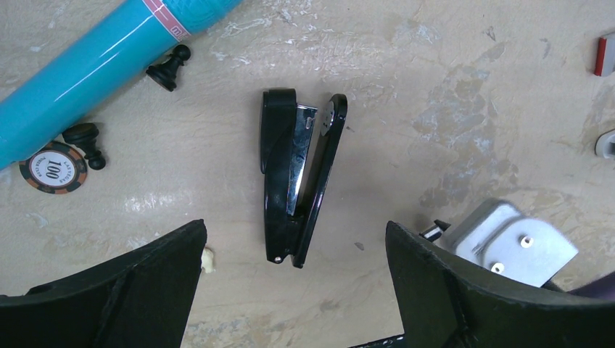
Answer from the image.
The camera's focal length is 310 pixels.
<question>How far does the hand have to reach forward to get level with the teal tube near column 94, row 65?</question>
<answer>93 mm</answer>
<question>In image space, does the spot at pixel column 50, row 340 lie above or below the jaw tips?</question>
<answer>below</answer>
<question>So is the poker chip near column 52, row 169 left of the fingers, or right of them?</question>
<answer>left</answer>
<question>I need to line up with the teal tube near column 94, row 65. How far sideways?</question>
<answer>left by 122 mm</answer>
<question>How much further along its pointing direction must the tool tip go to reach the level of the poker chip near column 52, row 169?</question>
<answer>73 mm</answer>
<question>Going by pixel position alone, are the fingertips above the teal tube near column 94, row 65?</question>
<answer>no</answer>
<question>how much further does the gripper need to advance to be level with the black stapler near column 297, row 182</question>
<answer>86 mm</answer>
